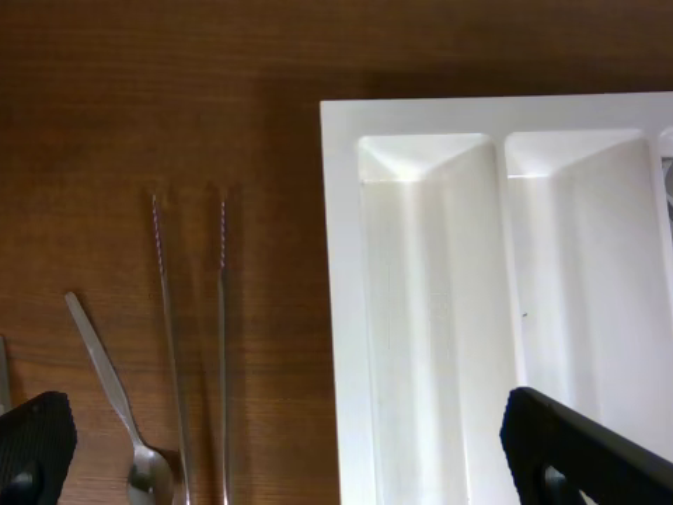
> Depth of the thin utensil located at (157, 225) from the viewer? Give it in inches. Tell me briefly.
Somewhere near 10.9 inches.
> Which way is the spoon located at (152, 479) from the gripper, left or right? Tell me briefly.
Left!
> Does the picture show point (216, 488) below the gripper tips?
Yes.
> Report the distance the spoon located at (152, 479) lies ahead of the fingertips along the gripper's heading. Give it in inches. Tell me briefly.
About 4.1 inches.
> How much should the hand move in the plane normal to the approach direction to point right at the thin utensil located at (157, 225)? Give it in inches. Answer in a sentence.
You'd move 3.2 inches left and 1.3 inches down.
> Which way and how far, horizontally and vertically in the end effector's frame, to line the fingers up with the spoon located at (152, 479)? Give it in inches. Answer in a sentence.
It's 3.1 inches left and 6.1 inches down in the gripper's frame.
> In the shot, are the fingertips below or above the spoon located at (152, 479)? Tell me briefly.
In the shot, the fingertips are above the spoon located at (152, 479).
